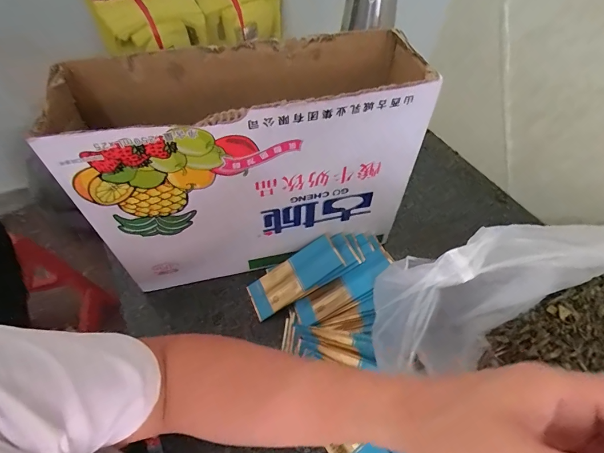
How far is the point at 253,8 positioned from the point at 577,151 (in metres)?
0.923

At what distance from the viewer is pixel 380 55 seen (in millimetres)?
418

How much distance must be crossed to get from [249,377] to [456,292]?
0.194m

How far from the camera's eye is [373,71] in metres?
0.436

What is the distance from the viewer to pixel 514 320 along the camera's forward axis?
29.3cm

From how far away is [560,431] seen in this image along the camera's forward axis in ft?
0.572

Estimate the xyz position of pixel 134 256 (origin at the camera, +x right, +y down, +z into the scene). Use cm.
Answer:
(-19.1, 3.4, 40.3)

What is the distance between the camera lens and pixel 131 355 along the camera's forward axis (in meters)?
0.284

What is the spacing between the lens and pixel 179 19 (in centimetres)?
91.1

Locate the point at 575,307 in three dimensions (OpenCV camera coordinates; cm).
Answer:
(21.8, 6.5, 28.4)

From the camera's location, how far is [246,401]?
27.5 cm

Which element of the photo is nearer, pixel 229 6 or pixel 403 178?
pixel 403 178

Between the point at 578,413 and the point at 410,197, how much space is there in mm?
431

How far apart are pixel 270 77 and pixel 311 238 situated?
0.657 feet

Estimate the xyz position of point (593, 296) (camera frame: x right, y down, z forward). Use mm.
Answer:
(232, 56, 284)

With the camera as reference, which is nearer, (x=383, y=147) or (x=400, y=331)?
(x=400, y=331)

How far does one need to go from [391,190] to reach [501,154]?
11.35 inches

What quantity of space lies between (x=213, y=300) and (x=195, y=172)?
0.681 feet

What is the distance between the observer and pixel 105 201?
0.329 meters

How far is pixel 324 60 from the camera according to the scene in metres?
0.400

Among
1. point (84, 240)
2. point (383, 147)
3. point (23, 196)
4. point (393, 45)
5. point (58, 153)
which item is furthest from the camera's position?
point (23, 196)

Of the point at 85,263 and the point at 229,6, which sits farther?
the point at 85,263

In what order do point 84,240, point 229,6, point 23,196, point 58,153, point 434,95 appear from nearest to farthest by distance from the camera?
point 58,153, point 434,95, point 229,6, point 84,240, point 23,196
